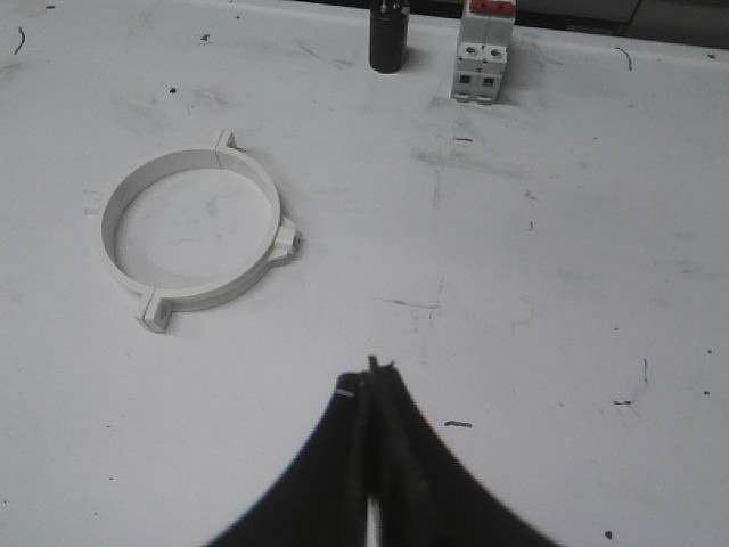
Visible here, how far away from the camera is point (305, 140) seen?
16.95 inches

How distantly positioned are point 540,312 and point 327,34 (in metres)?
0.299

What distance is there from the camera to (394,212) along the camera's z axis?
0.399 metres

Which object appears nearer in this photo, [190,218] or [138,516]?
[138,516]

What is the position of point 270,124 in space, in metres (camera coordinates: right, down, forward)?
(-0.070, -0.106, 0.438)

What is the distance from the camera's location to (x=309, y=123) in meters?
0.439

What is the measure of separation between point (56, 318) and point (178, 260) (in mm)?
81

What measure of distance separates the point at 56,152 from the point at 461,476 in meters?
0.438

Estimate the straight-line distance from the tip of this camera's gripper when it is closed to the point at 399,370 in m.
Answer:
0.230

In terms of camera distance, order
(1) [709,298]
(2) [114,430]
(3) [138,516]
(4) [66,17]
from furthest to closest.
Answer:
(4) [66,17], (1) [709,298], (2) [114,430], (3) [138,516]

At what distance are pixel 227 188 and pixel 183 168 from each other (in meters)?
0.037

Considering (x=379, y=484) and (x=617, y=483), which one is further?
(x=617, y=483)

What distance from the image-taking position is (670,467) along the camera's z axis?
31.6 cm

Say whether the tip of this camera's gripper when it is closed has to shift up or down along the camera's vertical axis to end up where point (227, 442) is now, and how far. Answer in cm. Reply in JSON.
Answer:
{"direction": "down", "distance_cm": 7.2}

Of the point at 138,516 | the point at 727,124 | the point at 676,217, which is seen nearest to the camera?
the point at 138,516

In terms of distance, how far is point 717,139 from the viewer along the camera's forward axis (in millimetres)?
430

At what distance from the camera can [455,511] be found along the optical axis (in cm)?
6.7

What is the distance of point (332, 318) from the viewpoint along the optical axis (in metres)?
0.359

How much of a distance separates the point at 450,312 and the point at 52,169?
306 mm

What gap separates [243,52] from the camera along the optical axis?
47.7cm

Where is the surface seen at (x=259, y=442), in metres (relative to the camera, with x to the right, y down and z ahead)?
(-0.058, 0.104, 0.321)

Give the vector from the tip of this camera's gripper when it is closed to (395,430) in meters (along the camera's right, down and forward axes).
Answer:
(0.002, -0.005, -0.029)

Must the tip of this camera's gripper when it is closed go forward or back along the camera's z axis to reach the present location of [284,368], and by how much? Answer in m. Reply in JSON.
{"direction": "forward", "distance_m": 0.226}

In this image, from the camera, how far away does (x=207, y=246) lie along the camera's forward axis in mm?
385

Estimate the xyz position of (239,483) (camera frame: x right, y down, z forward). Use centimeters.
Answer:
(-6.7, 12.3, 31.0)

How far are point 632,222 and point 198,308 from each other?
300mm

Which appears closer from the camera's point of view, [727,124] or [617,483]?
[617,483]
